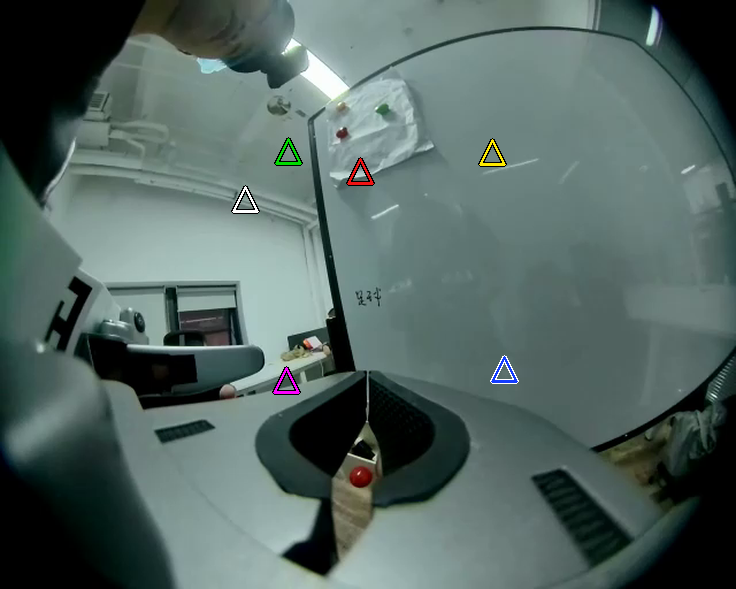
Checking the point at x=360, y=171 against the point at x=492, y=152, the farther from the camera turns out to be the point at x=360, y=171.
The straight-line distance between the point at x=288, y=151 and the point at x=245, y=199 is 975 millimeters.
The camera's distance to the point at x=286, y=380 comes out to 1969 millimeters.
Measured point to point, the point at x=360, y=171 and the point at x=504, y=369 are 394 millimeters apart.
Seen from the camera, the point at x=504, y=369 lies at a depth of 185 millimeters.
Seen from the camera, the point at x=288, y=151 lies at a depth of 1998 millimeters.
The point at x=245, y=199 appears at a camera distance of 1800 millimeters.
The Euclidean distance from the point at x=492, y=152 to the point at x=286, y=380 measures 2553 millimeters.
